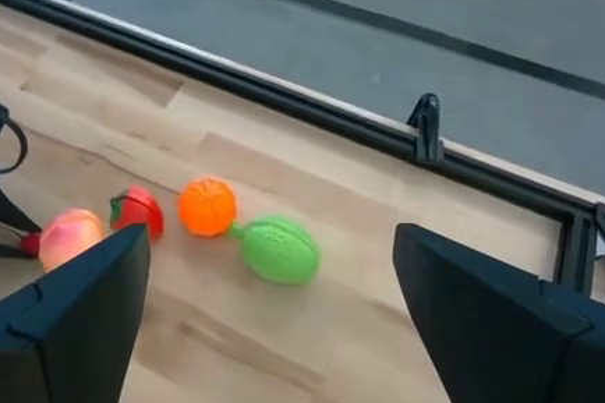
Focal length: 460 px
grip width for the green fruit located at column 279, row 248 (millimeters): 58
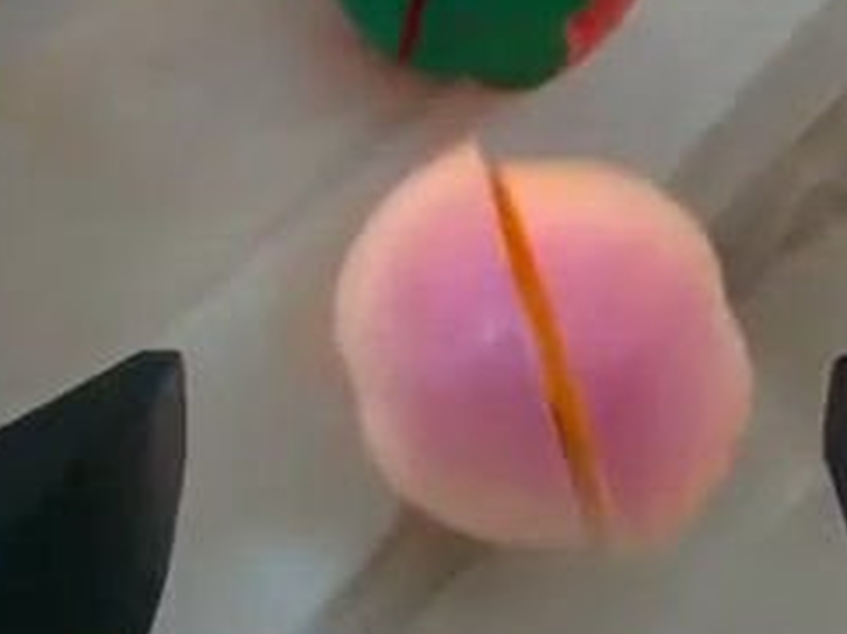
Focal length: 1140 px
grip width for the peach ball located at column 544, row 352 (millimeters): 52
